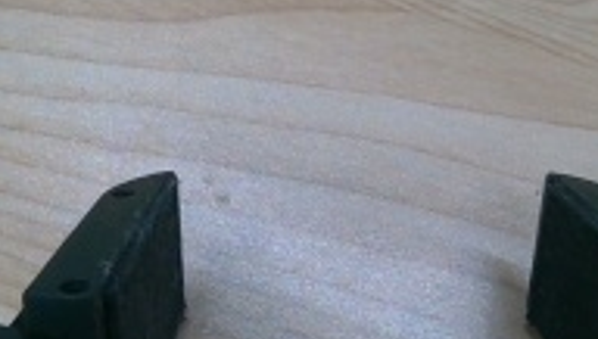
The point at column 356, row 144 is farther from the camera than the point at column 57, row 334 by 0.06 m.
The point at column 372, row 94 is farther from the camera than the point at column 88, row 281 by 0.06 m.
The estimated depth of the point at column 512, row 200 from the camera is 0.12 m.
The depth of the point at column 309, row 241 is 0.11 m.
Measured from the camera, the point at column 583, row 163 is 0.12 m away.
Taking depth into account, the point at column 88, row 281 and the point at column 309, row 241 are 0.05 m apart.
